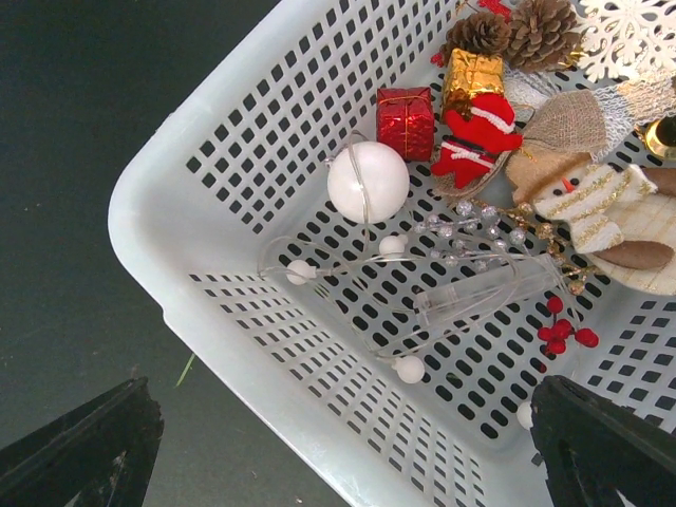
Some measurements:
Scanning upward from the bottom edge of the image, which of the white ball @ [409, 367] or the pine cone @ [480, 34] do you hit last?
The pine cone.
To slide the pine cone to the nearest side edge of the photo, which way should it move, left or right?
Right.
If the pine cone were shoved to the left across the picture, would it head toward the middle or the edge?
The middle.
